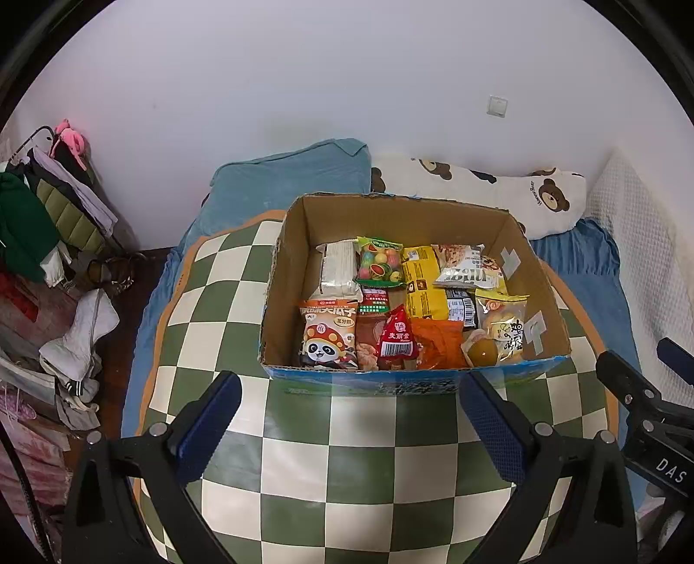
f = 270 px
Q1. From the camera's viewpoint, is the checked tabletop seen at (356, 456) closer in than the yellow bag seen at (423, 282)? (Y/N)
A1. Y

